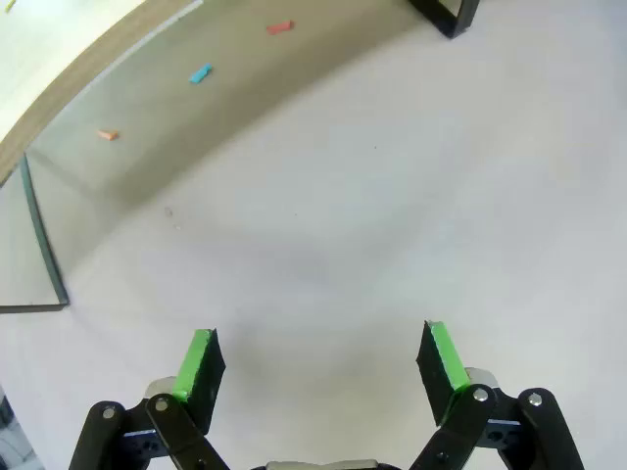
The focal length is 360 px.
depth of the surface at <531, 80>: 22.7 centimeters
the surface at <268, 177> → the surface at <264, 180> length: 0.4 centimeters
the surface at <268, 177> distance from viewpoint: 24.7 centimeters
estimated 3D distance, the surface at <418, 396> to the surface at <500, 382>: 6.1 centimeters
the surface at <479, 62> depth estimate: 23.4 centimeters
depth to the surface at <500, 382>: 21.4 centimeters
